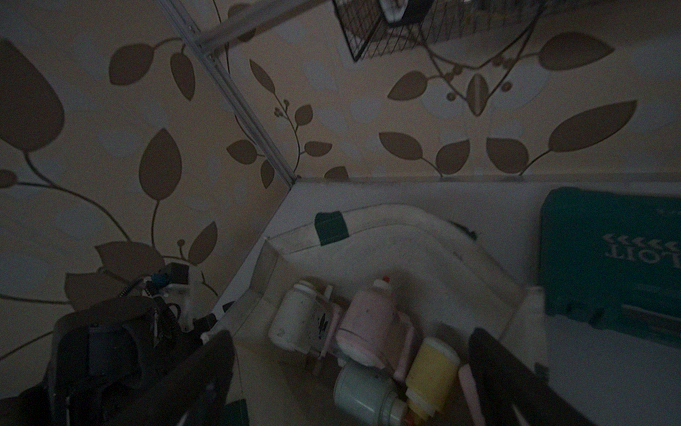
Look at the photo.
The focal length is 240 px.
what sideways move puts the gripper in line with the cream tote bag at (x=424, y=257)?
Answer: Right by 10.1 centimetres.
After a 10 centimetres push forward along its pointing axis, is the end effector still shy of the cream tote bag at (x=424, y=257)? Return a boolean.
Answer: True
